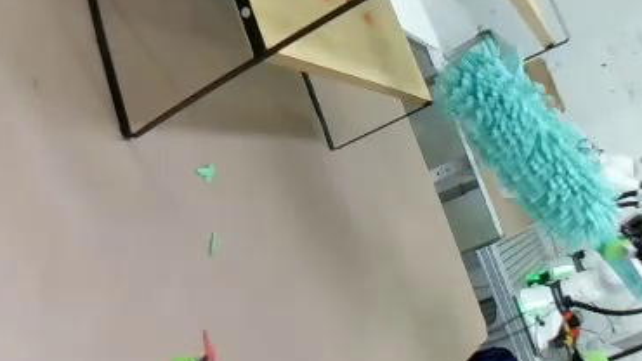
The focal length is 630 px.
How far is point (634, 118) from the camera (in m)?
3.33
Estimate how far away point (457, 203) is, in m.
2.38
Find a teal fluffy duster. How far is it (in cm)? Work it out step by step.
Pixel: (537, 151)
Endpoints: (500, 177), (566, 121)
Apparent size = sqrt((566 - 500)^2 + (177 - 121)^2) = 87 px
Physical size ≈ 10.1 cm
Distance from the camera = focal length * physical size / apparent size = 630 * 10.1 / 87 = 73.1 cm
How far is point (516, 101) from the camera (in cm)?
67.0
